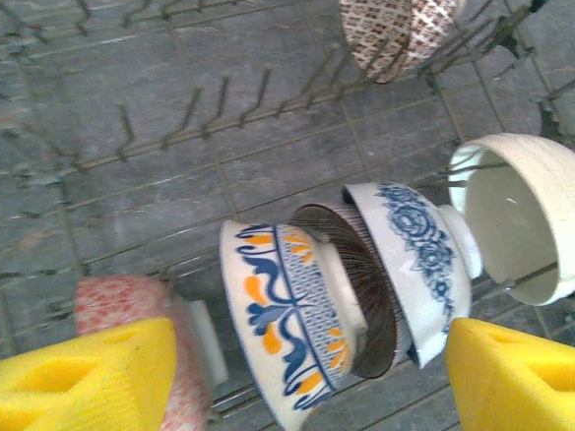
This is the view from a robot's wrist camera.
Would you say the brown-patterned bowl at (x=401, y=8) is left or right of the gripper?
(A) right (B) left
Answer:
A
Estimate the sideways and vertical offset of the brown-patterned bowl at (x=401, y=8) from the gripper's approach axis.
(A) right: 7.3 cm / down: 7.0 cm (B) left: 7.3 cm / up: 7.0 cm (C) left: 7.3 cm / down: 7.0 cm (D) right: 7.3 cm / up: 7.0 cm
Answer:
D
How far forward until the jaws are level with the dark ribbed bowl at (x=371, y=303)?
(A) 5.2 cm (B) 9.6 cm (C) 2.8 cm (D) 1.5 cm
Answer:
B
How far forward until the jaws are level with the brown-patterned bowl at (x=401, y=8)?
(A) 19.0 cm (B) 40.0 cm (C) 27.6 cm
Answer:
C
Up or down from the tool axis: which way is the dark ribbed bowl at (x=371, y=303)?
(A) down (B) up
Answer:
A
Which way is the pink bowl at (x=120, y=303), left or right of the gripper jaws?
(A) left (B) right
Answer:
A
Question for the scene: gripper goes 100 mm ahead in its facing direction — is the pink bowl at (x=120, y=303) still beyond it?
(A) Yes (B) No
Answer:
B
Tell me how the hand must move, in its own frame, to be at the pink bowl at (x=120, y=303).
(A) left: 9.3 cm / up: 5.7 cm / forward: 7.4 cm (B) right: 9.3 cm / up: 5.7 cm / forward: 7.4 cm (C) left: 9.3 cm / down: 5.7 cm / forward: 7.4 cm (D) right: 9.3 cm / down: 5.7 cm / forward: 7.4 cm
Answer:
C
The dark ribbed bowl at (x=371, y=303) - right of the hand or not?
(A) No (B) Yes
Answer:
B
